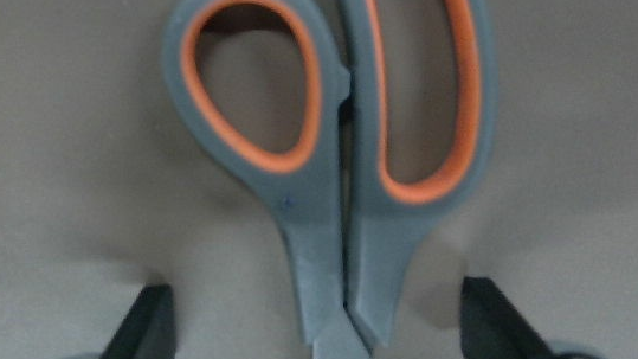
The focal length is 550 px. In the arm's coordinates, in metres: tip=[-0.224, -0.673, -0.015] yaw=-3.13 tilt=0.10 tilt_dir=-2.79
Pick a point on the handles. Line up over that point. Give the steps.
Handles: at (321, 268)
Where the gripper would land: (313, 300)
Gap right in the image ≈ -0.002 m
Gap up in the image ≈ 0.020 m
Image right, in the arm's axes = (cos(yaw), sin(yaw)) = (cos(-3.13), sin(-3.13)) = (-1.000, -0.012)
Image up, in the arm's axes = (-sin(yaw), cos(yaw)) = (0.012, -1.000)
Move = gap right · image right + gap up · image up = -0.002 · (-1.000, -0.012) + 0.020 · (0.012, -1.000) = (0.002, -0.020) m
Goal = tip + move = (-0.224, -0.673) + (0.002, -0.020) = (-0.222, -0.693) m
Length of the move = √(0.002² + (-0.020)²) = 0.02010 m
Lined up before the move (within 0.02 m)? 0.02010 ≥ 0.02, so no
